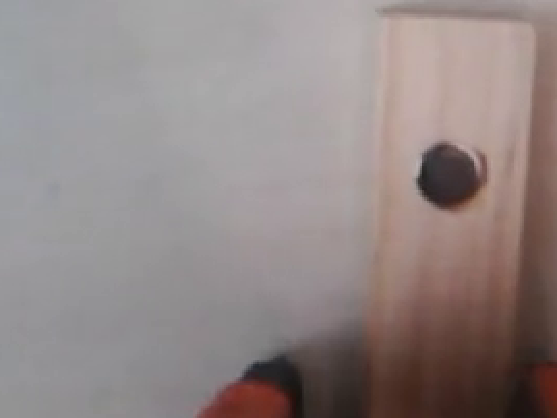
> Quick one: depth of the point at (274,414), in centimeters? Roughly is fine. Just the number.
10
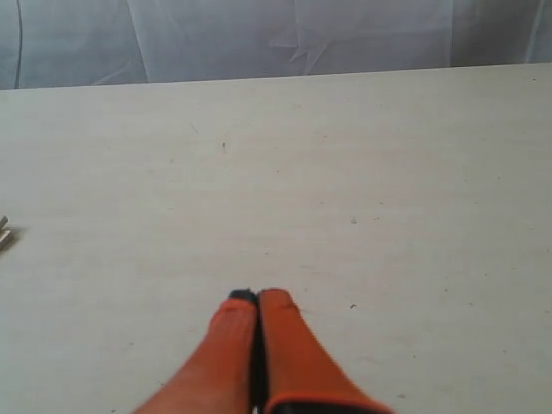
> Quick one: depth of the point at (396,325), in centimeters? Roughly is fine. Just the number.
33
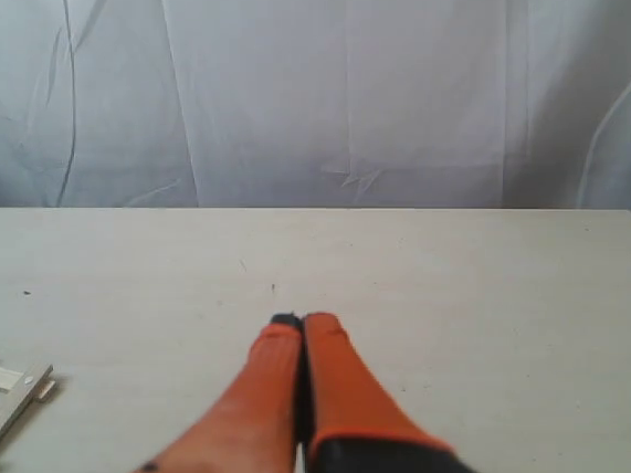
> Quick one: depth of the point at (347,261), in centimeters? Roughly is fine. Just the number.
62
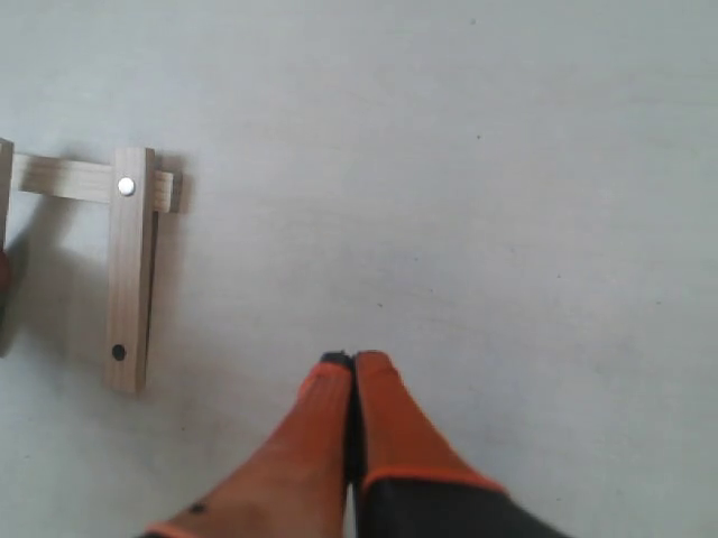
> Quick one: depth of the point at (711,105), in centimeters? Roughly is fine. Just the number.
20
